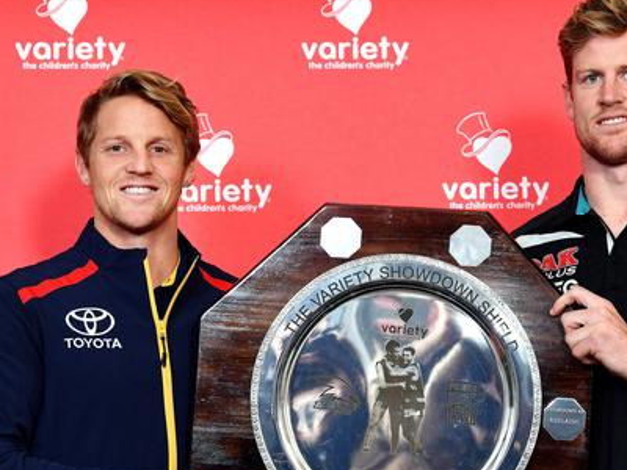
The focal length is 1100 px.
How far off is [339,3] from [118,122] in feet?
3.77

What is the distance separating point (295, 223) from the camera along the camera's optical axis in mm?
3021

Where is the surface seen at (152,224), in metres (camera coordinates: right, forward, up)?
(-0.30, 2.07, 0.02)

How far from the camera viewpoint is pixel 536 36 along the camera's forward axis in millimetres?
3038

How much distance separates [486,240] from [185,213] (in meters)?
1.39

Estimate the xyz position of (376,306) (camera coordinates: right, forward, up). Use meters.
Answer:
(0.11, 1.83, -0.12)

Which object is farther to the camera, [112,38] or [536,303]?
[112,38]

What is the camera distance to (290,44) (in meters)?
3.05

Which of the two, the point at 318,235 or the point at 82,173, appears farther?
the point at 82,173

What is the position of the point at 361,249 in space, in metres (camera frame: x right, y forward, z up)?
(0.08, 1.80, -0.02)

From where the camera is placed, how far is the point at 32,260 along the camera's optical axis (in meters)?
3.03

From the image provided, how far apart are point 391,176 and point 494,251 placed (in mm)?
1223

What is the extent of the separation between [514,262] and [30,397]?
86 centimetres

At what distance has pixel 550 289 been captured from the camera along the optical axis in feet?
5.91

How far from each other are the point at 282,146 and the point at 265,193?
5.4 inches

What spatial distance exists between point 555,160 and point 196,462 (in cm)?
161

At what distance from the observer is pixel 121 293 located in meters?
2.02

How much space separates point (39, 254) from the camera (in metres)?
3.03

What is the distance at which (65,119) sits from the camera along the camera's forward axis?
302cm

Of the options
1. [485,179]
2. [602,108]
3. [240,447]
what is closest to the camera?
[240,447]

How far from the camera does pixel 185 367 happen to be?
6.52ft

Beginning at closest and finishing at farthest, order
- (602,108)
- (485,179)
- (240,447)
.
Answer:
(240,447)
(602,108)
(485,179)

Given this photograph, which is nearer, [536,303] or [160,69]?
[536,303]
